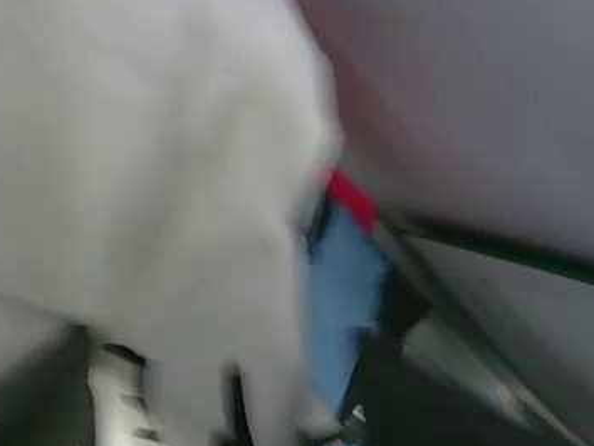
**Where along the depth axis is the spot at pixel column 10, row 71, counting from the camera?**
5.8 inches

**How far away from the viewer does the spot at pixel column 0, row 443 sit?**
3.4 inches

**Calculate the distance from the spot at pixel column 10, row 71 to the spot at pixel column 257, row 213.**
2.7 inches

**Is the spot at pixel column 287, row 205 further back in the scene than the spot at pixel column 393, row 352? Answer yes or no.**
Yes

